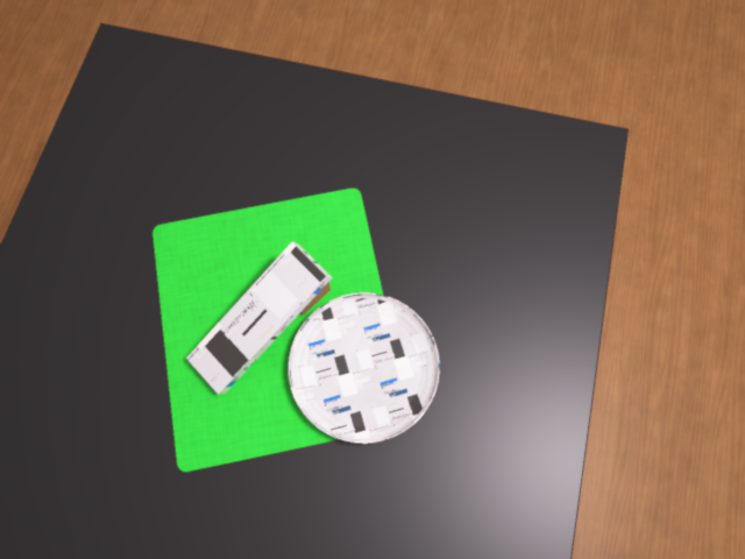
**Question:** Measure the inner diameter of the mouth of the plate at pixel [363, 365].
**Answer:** 177 mm

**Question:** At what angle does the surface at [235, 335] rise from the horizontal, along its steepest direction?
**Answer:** 18°

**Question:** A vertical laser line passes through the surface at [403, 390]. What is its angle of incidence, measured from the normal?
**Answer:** 0°

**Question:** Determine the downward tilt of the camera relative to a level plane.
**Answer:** 72°

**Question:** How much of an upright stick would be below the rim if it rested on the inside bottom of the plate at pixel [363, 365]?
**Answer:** 16 mm

